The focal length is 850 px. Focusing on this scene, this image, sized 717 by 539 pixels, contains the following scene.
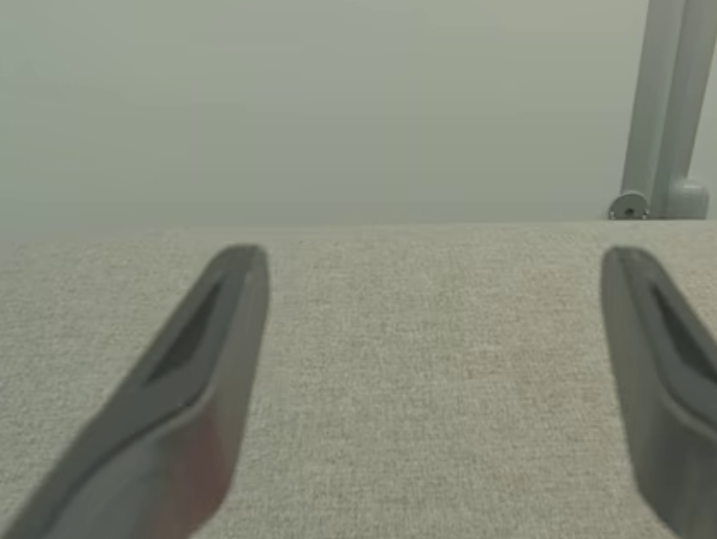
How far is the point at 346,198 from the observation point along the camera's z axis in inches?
29.73

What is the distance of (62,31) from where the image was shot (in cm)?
67.9

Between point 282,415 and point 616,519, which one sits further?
point 282,415

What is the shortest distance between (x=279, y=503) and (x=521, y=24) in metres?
0.512

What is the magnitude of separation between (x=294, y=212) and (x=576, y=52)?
28.4 centimetres

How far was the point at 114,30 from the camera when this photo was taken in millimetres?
678

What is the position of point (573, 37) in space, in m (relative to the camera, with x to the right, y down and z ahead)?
(0.181, -0.194, 0.679)

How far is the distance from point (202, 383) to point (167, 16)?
2.108ft

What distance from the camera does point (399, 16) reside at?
671mm

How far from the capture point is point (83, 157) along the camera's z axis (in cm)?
73.5

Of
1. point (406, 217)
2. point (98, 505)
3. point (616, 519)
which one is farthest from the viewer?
point (406, 217)

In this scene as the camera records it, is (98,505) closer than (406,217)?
Yes

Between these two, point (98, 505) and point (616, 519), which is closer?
point (98, 505)

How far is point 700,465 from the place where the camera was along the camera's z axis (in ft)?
0.253

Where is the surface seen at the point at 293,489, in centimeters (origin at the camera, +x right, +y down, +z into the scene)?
(-2.0, 7.1, 27.8)

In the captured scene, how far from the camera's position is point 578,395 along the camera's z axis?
31.1 cm

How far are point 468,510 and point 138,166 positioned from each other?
21.65 inches

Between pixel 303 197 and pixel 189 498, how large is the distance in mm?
680

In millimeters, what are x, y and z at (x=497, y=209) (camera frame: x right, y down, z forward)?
(129, -55, 756)

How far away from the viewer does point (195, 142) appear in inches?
28.65

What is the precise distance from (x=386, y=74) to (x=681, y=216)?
12.40 inches

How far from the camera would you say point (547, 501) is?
269 millimetres

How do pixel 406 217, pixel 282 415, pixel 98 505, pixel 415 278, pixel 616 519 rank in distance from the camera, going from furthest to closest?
1. pixel 406 217
2. pixel 415 278
3. pixel 282 415
4. pixel 616 519
5. pixel 98 505
